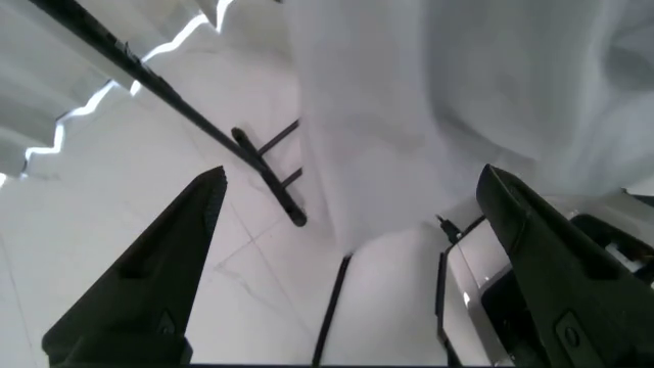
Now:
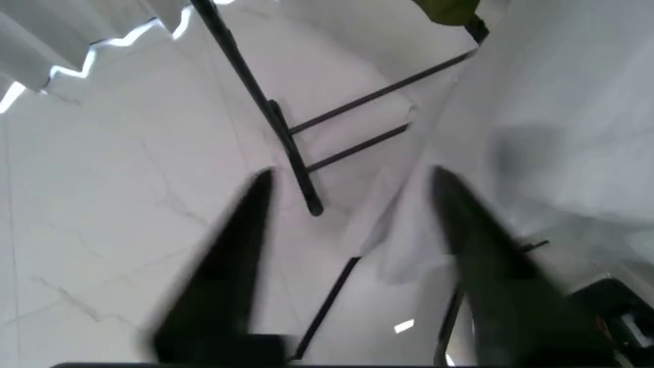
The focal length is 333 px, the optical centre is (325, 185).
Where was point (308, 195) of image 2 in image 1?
[288, 208]
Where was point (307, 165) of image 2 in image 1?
[281, 180]
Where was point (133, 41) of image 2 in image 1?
[96, 106]
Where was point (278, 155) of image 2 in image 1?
[253, 178]
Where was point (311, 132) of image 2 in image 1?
[278, 148]
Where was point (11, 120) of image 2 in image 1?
[0, 209]
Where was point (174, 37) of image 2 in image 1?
[132, 93]
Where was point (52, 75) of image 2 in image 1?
[28, 157]
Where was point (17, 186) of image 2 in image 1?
[19, 270]
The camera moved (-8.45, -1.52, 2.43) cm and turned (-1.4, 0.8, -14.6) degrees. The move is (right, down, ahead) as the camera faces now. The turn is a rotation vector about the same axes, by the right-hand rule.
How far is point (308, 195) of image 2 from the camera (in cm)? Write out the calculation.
Same point in image 1: (288, 208)
Lens distortion: small
Corrected for the turn = (288, 208) rotated by (1.4, -0.8, 14.6) degrees = (280, 189)
Disparity in x = 280 − 308 = -28 px
Pixels from centre = 280 − 325 = -45 px
Depth = (focal length × move right − pixels from centre × move ahead) / disparity = (333 × (-8.45) − (-45) × 2.43) / (-28) = (-2813.85 − (-109.35)) / (-28) = -2704.5 / (-28) = 96.6 cm
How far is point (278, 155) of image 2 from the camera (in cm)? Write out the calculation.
Same point in image 1: (253, 178)
Lens distortion: small
Corrected for the turn = (253, 178) rotated by (1.4, -0.8, 14.6) degrees = (253, 151)
Disparity in x = 253 − 278 = -25 px
Pixels from centre = 253 − 325 = -72 px
Depth = (focal length × move right − pixels from centre × move ahead) / disparity = (333 × (-8.45) − (-72) × 2.43) / (-25) = (-2813.85 − (-174.96)) / (-25) = -2638.89 / (-25) = 105.6 cm
